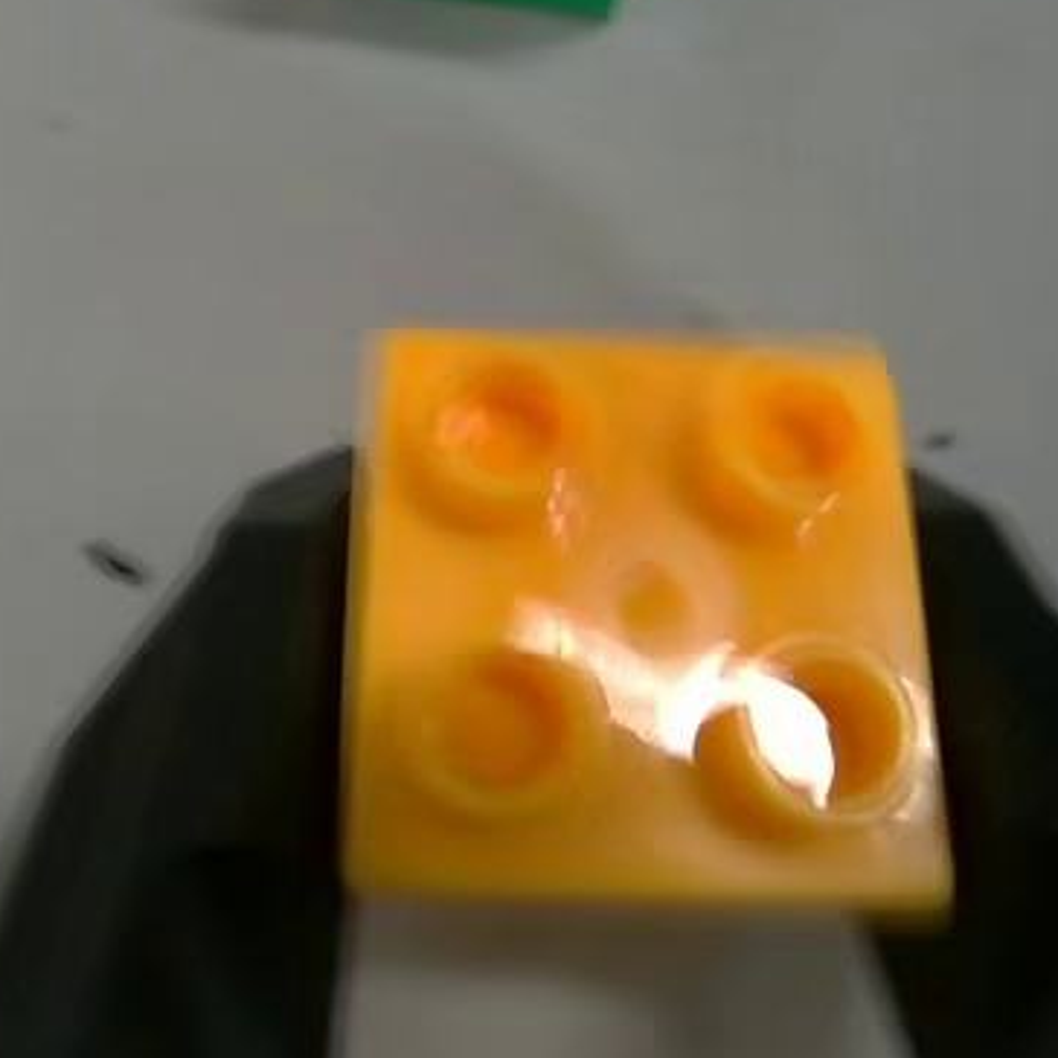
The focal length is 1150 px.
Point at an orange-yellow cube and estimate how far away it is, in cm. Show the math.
Location: (637, 652)
Edge pixels: (352, 609), (921, 629)
Apparent span = sqrt((921 - 352)**2 + (629 - 609)**2) = 569 px
Actual span ~ 3.7 cm
Depth = focal length * actual span / apparent span = 1150 * 3.7 / 569 = 7.5 cm
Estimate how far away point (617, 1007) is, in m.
0.082
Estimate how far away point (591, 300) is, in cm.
10.9
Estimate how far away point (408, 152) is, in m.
0.115
